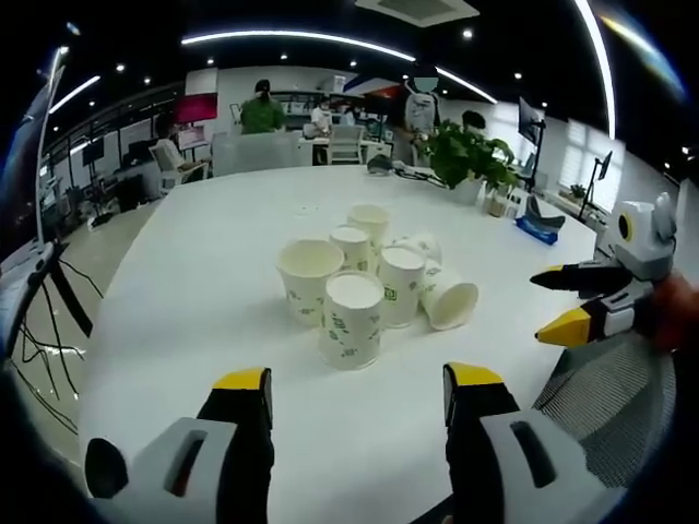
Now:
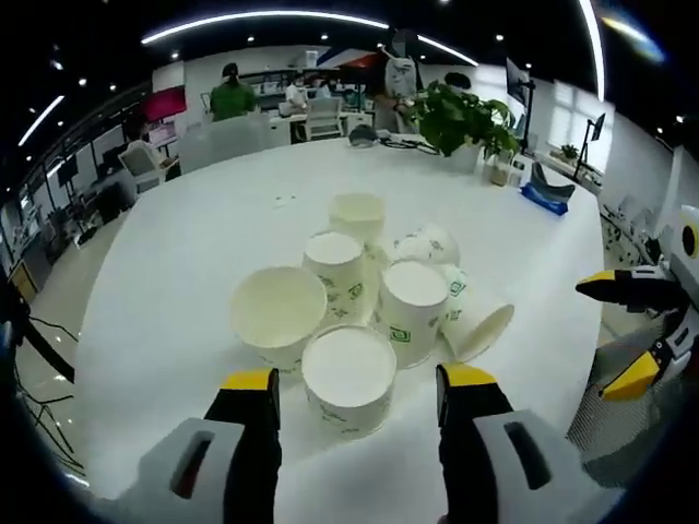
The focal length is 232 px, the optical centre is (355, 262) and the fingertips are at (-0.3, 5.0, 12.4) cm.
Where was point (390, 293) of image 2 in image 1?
[384, 260]
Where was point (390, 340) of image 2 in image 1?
[383, 289]
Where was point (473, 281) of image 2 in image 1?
[448, 271]
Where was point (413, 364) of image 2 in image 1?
[399, 324]
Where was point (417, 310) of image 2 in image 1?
[401, 272]
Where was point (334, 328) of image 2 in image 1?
[346, 273]
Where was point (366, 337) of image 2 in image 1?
[366, 281]
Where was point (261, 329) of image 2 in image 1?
[297, 269]
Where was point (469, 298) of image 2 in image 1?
[441, 277]
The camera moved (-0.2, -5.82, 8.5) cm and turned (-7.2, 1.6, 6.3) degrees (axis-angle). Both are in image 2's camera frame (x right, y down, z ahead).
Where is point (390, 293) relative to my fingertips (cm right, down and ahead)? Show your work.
Match in image 1: (384, 260)
Lens distortion: small
Without the rotation = (384, 260) rotated by (7.2, -1.6, -6.3) degrees = (376, 228)
Parallax in y = 228 - 293 = -65 px
Pixels from centre = 228 - 262 = -34 px
Depth = (focal length · move down - pixels from centre · move ahead) / parallax = (232 · (-5.82) - (-34) · 8.5) / (-65) = (-1350.24 - (-289)) / (-65) = -1061.24 / (-65) = 16.3 cm
Right of the camera = (x - centre x) · depth / focal length = (390 - 355) · 16.3 / 232 = 2.5 cm
Down from the camera = (y - centre y) · depth / focal length = (293 - 262) · 16.3 / 232 = 2.2 cm
Offset = (right, down, depth) - fingertips = (2.5, 2.2, 16.3) - (-0.3, 5.0, 12.4) = (2.8, -2.8, 3.9) cm
Is that point where the fingertips would close? no
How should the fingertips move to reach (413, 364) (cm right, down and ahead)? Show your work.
Match in image 1: (399, 324)
Lens distortion: too large to triangulate
Estimated depth ≈ 20.0 cm
Right of the camera ≈ 5.5 cm
Down from the camera ≈ 9.6 cm
Offset = (right, down, depth) - fingertips = (5.5, 9.6, 20.0) - (-0.3, 5.0, 12.4) = (5.8, 4.6, 7.6) cm
Is that point where the fingertips would close? no
